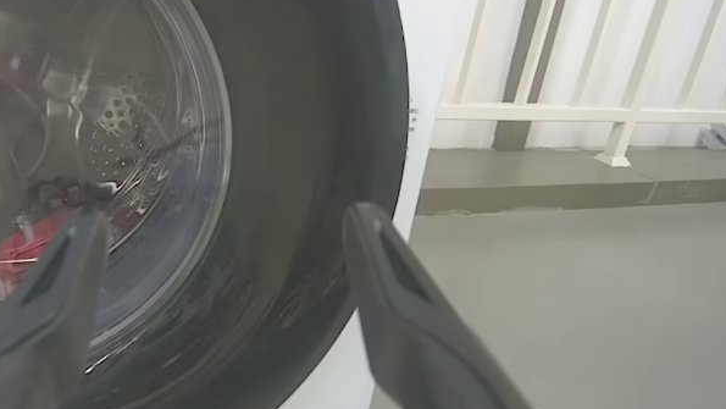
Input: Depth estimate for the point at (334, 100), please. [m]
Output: Around 0.32 metres.
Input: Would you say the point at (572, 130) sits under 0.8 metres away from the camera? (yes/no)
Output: no
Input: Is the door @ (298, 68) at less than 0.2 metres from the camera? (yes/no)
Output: no
